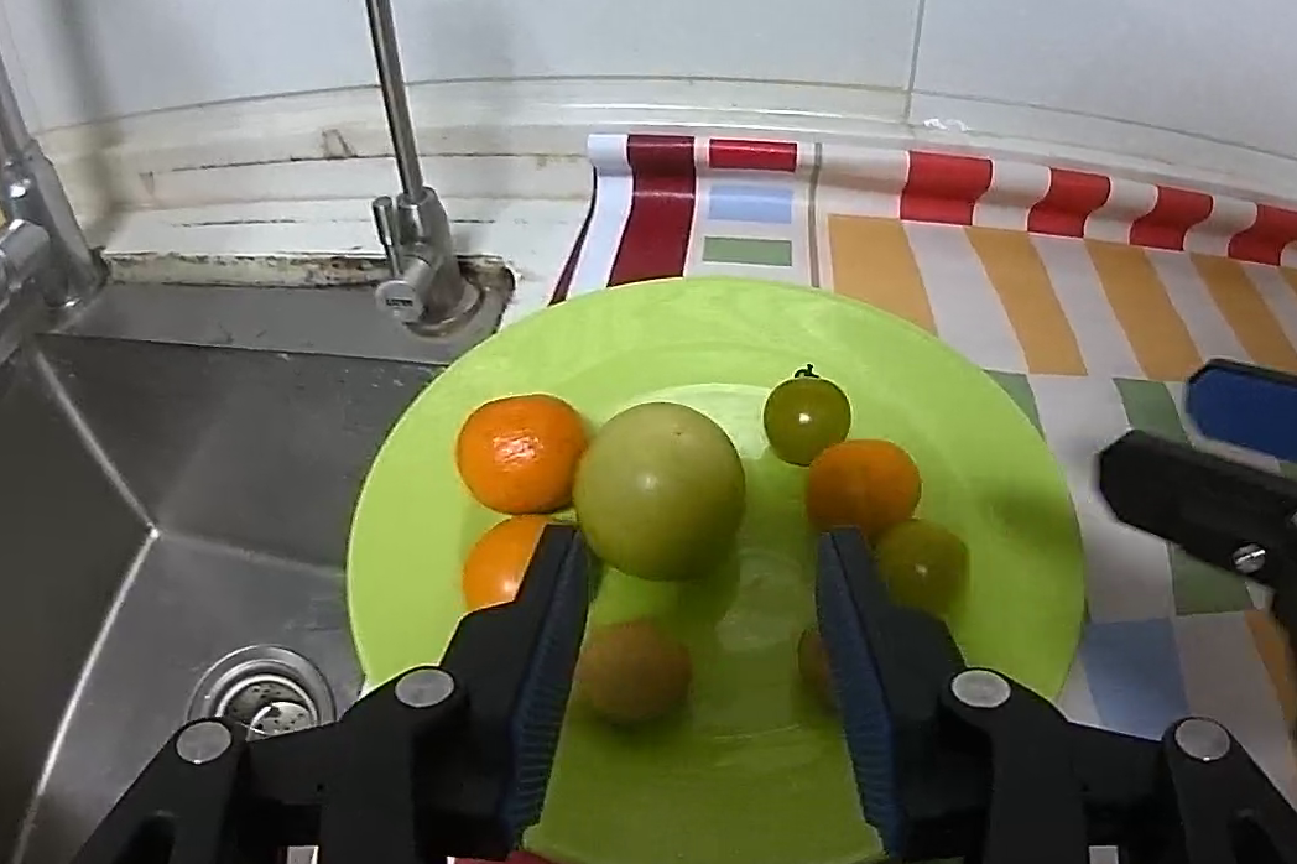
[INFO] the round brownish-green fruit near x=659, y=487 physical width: 46 millimetres.
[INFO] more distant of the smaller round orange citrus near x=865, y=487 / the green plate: The smaller round orange citrus.
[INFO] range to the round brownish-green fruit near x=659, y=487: 194 millimetres.
